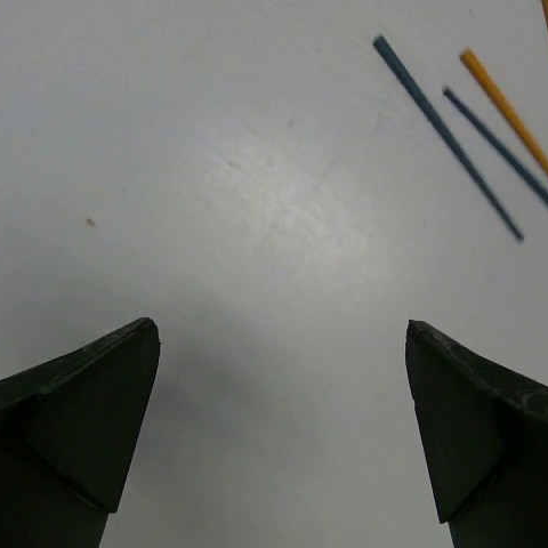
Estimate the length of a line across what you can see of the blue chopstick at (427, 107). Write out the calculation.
Real size: about 18.6 cm
Edges: (376, 38), (522, 237)
Size in the image = sqrt((522 - 376)^2 + (237 - 38)^2) = 247 px
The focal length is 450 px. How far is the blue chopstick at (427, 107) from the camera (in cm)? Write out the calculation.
Distance = focal length * real size / size in the image = 450 * 18.6 / 247 = 33.9 cm
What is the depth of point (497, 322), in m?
0.35
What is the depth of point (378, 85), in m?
0.33
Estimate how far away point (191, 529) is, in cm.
31.3
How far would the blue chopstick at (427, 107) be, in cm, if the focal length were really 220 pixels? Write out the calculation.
Distance = focal length * real size / size in the image = 220 * 18.6 / 247 = 16.6 cm
